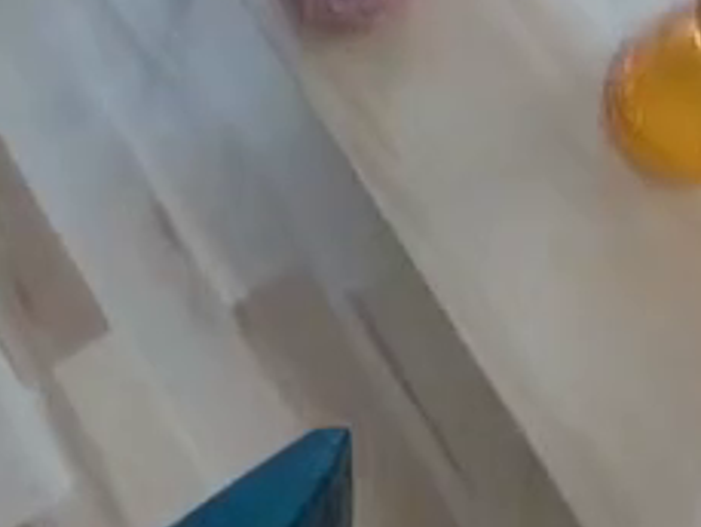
(1) Quick one: depth of the spot at pixel 289,381, in centimetres? Just the number.
Solution: 41.6
(2) Estimate the real-world distance between the spot at pixel 228,1 and the spot at pixel 292,418. In centimetres, please. Just the number.
Solution: 18.8
(3) Camera distance of the spot at pixel 313,396, in centimetres? Just the number.
Solution: 41.4
